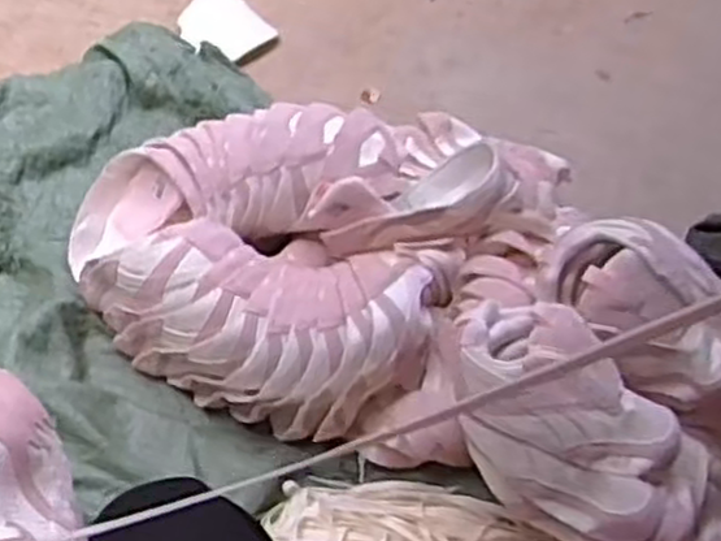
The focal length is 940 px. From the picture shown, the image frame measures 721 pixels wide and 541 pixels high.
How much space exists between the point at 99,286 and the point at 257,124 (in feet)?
0.876

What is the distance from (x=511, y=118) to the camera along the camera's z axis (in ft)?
5.018

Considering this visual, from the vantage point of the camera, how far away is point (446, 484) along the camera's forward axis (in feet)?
3.521

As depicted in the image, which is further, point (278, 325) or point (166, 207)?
point (166, 207)

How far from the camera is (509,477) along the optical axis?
91.8 cm

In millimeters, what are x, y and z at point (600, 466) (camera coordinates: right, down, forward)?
(214, 182, 909)

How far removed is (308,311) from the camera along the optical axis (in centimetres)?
98.7

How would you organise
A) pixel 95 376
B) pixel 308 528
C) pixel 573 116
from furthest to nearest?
1. pixel 573 116
2. pixel 95 376
3. pixel 308 528

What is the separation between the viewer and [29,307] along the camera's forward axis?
108.8cm

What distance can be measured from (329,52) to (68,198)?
0.537 m

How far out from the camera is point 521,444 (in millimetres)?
893

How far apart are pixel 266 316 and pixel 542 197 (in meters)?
0.403

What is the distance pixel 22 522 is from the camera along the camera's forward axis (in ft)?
1.584

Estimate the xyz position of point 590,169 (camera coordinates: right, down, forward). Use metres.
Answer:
(0.326, -0.145, 1.472)

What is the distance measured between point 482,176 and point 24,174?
59.8 cm

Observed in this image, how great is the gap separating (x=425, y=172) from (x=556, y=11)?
2.296 feet

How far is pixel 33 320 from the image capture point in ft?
3.383

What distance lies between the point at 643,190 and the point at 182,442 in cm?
78.7

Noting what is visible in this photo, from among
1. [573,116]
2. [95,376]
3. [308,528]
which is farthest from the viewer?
[573,116]

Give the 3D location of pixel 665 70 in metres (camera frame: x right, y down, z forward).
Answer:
(0.474, -0.317, 1.636)

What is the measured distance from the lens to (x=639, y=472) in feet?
3.033

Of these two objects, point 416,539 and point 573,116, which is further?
point 573,116

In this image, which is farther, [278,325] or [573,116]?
[573,116]
